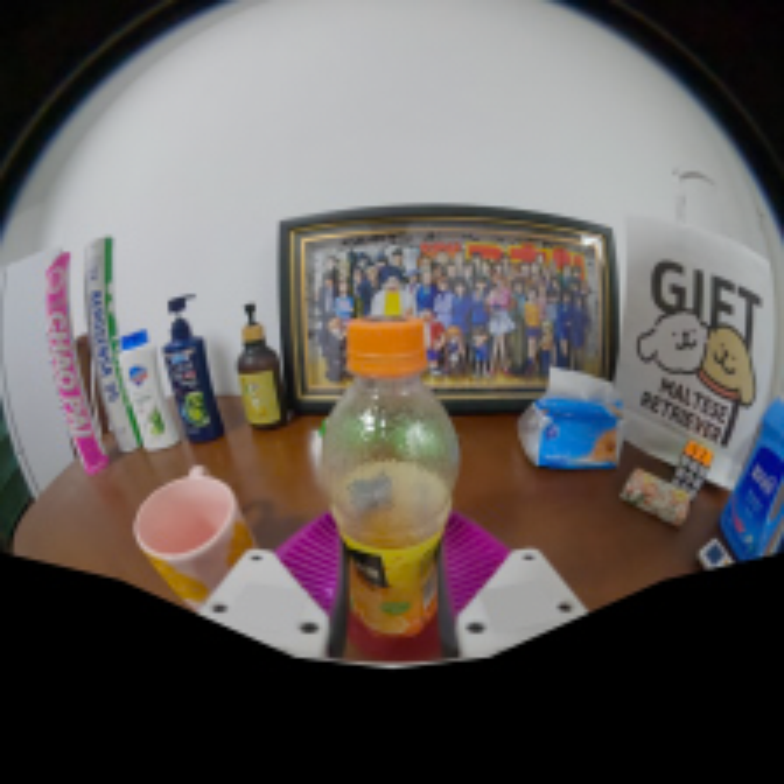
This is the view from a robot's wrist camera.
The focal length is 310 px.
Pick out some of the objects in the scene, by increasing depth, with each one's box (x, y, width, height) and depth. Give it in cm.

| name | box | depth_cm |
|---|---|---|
| pink mug | [133, 466, 123, 143] | 20.4 |
| blue tissue pack | [518, 396, 105, 73] | 34.4 |
| white bottle | [119, 329, 59, 123] | 35.6 |
| blue bottle | [164, 294, 60, 150] | 39.5 |
| brown pump bottle | [238, 304, 49, 126] | 44.1 |
| framed group photo | [280, 206, 340, 207] | 47.6 |

